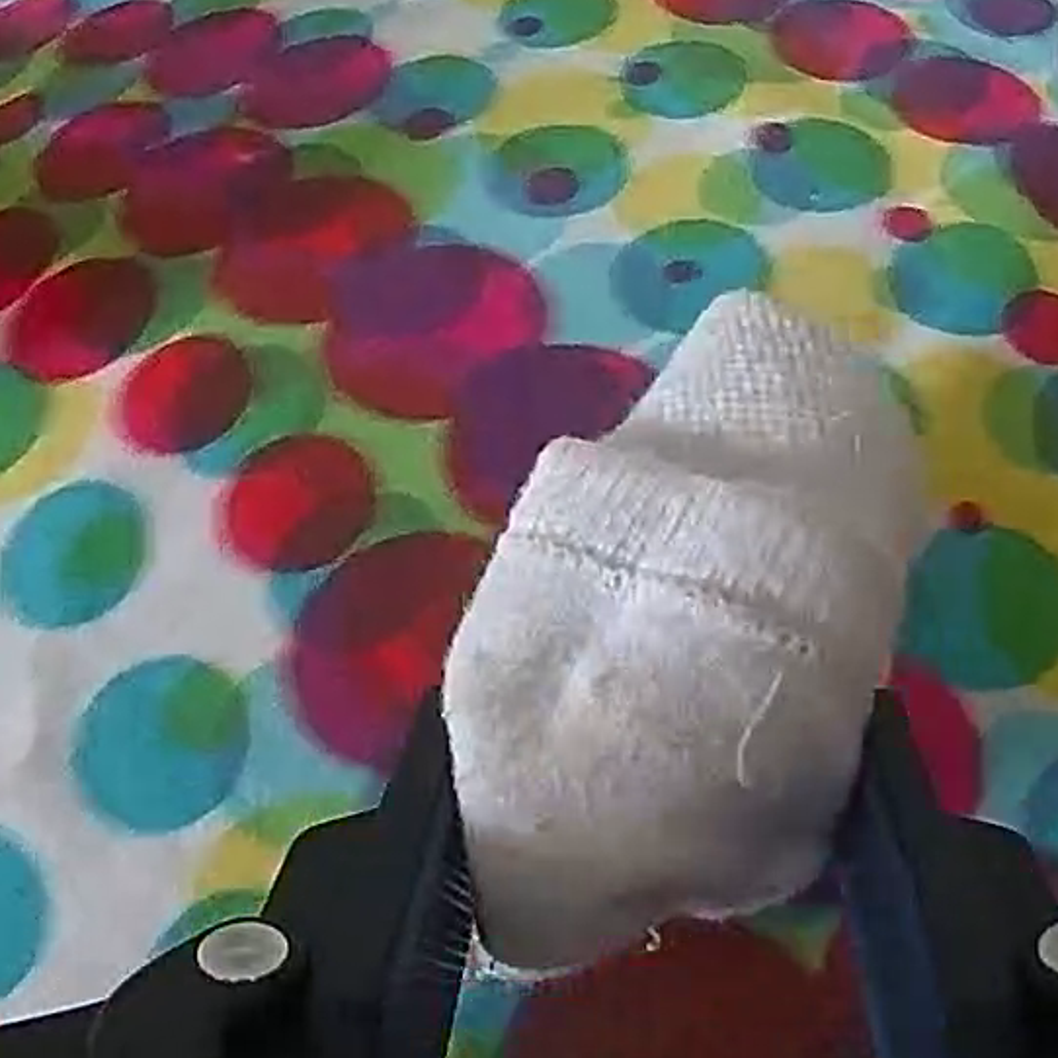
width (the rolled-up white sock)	37 mm.
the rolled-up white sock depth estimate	100 mm.
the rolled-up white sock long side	66 mm.
